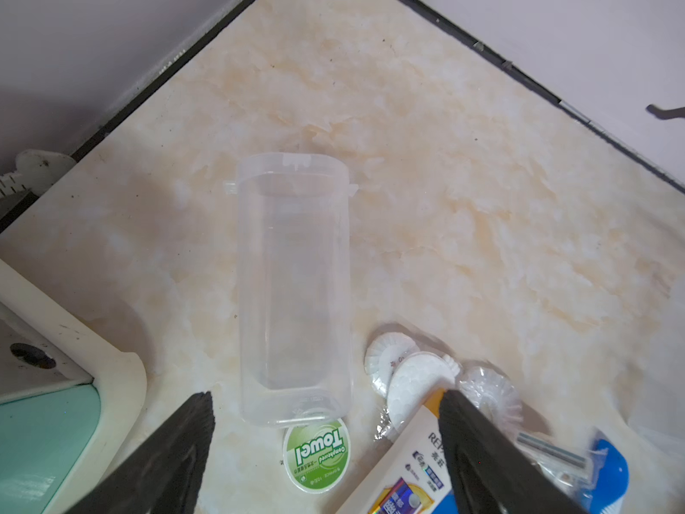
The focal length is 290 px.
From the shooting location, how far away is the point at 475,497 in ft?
0.27

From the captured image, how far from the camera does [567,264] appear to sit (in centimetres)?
29.2

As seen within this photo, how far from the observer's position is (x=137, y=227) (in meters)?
0.21

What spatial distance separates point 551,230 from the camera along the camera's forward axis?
29.8 centimetres

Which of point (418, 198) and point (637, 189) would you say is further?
point (637, 189)

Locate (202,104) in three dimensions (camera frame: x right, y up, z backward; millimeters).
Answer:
(-125, 127, -243)

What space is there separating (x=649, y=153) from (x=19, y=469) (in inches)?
23.52

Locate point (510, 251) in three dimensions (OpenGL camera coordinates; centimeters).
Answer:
(15.6, 0.5, -28.1)

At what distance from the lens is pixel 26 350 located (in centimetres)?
12.7

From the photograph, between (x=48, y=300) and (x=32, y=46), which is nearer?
(x=48, y=300)

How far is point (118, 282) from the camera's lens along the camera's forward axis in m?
0.20

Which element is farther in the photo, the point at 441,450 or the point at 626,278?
the point at 626,278

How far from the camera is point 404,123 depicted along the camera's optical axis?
0.29 metres

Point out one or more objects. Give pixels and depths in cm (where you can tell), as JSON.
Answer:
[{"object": "green towel disc", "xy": [316, 452], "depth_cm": 19.7}, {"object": "empty clear jar", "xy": [294, 285]}]

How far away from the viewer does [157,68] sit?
270mm

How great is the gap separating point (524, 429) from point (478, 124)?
267 mm

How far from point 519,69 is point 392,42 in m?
0.18

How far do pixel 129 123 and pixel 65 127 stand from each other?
70mm
